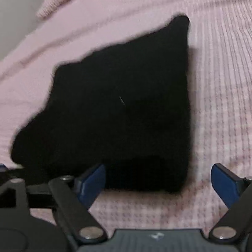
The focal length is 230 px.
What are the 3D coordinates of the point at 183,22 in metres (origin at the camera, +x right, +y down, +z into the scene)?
(0.074, -0.138, 0.273)

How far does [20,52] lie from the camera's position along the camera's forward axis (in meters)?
0.713

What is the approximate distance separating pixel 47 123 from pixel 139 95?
119 millimetres

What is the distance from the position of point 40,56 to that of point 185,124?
1.675 feet

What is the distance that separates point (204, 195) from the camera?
0.578 feet

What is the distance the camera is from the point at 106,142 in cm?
20.6

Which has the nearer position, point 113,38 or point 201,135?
point 201,135

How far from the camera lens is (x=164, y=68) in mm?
223

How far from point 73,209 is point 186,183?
0.451ft

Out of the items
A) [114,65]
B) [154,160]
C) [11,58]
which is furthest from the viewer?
[11,58]

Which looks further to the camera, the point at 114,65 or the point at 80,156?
the point at 114,65

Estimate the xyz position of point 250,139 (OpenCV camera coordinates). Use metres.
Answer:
(0.113, 0.014, 0.185)

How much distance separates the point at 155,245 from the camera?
5.2 cm

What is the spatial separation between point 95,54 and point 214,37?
0.185 metres

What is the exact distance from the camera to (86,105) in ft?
0.798

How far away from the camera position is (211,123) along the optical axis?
0.710 feet

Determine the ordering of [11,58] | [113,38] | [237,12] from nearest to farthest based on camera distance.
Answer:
[237,12] → [113,38] → [11,58]

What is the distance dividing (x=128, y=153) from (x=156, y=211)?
5.6 centimetres

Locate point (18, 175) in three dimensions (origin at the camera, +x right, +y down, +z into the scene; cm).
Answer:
(-8.7, 4.0, 16.5)

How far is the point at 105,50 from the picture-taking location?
303 millimetres

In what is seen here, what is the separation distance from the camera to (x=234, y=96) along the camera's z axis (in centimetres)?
22.4

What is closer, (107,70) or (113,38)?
(107,70)

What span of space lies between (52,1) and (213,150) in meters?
1.285
